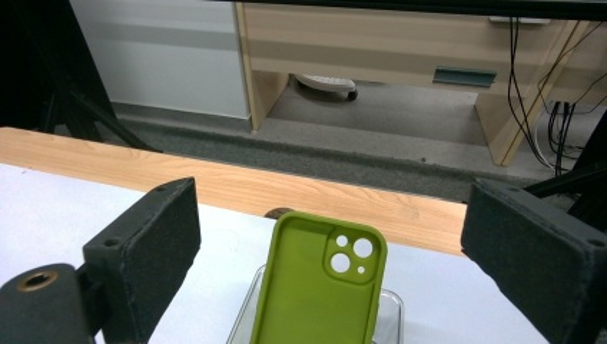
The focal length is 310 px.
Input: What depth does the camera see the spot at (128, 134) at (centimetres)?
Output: 142.9
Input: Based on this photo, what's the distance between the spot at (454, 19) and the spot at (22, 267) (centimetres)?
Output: 127.2
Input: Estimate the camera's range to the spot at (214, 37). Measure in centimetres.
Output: 132.2
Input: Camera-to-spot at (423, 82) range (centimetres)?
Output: 124.4
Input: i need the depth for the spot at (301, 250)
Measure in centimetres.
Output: 21.3
